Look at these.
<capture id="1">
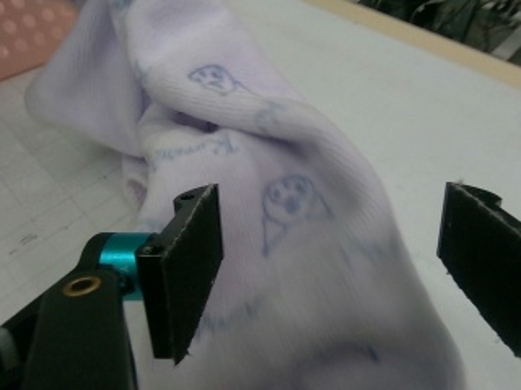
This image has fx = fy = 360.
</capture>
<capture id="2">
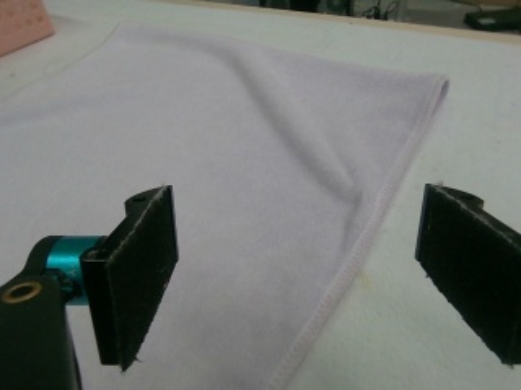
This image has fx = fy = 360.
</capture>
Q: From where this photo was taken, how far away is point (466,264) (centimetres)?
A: approx. 8.2cm
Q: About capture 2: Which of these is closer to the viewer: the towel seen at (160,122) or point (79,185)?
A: point (79,185)
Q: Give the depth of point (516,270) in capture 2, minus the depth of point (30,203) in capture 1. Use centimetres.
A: -16.8cm
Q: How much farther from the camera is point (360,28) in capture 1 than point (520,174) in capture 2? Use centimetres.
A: 13.4cm
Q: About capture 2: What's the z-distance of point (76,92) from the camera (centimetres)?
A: approx. 33.9cm
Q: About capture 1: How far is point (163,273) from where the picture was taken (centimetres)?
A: approx. 6.9cm
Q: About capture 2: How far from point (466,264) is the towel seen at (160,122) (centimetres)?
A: approx. 25.4cm
